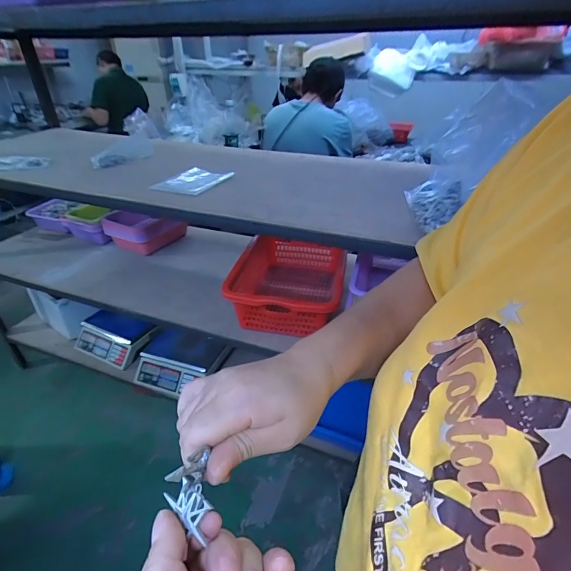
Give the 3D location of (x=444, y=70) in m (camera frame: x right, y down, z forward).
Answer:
(0.656, -0.885, 1.456)

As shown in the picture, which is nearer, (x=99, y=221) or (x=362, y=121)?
(x=99, y=221)

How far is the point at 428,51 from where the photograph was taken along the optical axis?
1442mm

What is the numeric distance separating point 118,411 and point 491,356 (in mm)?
1514

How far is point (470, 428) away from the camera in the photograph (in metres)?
0.154

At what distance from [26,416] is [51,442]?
0.456 feet

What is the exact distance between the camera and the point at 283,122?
1.250 meters

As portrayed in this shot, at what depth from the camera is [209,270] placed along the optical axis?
1.277 m

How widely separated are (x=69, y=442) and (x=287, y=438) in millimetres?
1471

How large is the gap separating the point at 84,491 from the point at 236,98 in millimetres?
1700

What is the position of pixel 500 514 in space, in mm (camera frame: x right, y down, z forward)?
(80, 86, 132)

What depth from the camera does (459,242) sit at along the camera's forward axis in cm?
26.0

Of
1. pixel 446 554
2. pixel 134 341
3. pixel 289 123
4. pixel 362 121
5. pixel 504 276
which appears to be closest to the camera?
pixel 446 554

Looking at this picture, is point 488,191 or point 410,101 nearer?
point 488,191

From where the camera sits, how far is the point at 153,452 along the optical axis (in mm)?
1313

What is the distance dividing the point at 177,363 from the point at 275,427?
1.161m

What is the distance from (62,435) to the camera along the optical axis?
134.9 centimetres

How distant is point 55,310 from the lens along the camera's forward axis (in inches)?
58.63

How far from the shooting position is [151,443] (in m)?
1.331

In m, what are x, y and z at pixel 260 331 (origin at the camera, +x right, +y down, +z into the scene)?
(-0.070, 0.128, 0.984)

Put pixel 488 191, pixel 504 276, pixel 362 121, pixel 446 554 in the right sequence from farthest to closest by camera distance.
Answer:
1. pixel 362 121
2. pixel 488 191
3. pixel 504 276
4. pixel 446 554

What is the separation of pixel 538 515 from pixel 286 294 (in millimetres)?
999

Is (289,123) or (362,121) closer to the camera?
(289,123)
